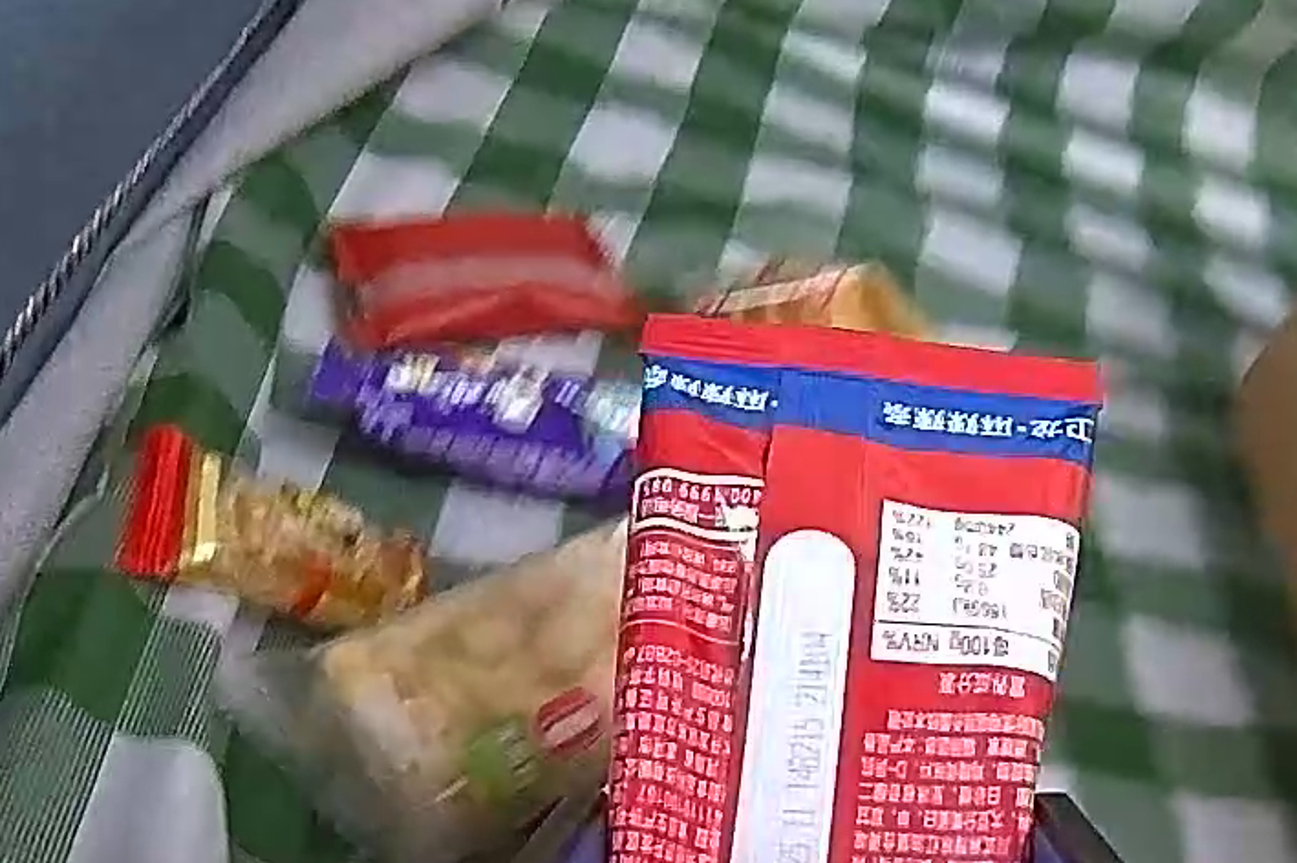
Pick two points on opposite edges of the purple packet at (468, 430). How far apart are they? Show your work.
Real size: about 2.6 cm
Edge pixels: (461, 477), (480, 362)
Size in the image = sqrt((480 - 461)^2 + (477 - 362)^2) = 117 px
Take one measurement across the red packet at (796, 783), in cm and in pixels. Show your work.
Real size: about 4.5 cm
Edge pixels: (612, 770), (1030, 801)
Size in the image = sqrt((1030 - 612)^2 + (801 - 770)^2) = 419 px
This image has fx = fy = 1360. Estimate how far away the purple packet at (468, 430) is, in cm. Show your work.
Distance from the camera = focal length * real size / size in the image = 1360 * 2.6 / 117 = 30.2 cm
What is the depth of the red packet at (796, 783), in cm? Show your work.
Distance from the camera = focal length * real size / size in the image = 1360 * 4.5 / 419 = 14.6 cm
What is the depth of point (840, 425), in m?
0.157
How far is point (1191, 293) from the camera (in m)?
0.503
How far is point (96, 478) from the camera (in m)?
0.246
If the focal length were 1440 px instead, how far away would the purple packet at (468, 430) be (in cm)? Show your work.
Distance from the camera = focal length * real size / size in the image = 1440 * 2.6 / 117 = 32.0 cm
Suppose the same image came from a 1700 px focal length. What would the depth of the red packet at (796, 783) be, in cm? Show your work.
Distance from the camera = focal length * real size / size in the image = 1700 * 4.5 / 419 = 18.3 cm
